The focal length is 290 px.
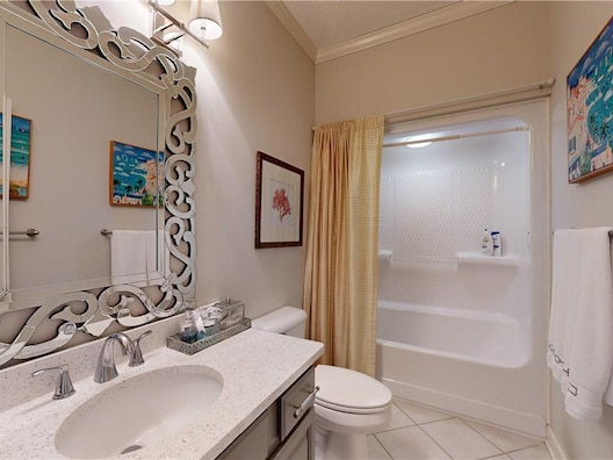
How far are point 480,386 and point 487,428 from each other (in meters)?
0.25

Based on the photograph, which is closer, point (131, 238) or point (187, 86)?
point (131, 238)

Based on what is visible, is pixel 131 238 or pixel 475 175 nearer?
pixel 131 238

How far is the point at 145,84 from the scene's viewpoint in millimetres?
1061

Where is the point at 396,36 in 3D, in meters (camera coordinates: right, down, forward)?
(0.63, -1.37, 2.09)

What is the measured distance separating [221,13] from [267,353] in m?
1.61

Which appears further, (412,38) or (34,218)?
(412,38)

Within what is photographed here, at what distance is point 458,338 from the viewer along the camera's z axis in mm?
2702

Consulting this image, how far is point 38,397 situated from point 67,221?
49cm

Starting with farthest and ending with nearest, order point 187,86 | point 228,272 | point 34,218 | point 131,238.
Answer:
point 228,272
point 187,86
point 131,238
point 34,218

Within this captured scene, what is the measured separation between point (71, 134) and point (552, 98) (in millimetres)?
2349

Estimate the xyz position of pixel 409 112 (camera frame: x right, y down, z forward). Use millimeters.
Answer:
(703, -817, 2043)

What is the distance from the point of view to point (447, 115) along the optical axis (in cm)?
202

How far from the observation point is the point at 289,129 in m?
2.01

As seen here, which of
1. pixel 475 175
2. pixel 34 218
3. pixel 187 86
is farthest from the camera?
pixel 475 175

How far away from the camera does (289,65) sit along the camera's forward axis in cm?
201

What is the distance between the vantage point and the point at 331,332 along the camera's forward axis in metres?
2.21

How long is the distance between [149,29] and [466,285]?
2.96 meters

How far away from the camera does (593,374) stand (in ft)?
3.24

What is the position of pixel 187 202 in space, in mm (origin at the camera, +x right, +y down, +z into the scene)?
(-518, -118, 1214)

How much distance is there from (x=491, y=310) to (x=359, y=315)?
137 centimetres

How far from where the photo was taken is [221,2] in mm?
1429

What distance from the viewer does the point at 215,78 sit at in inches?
54.2
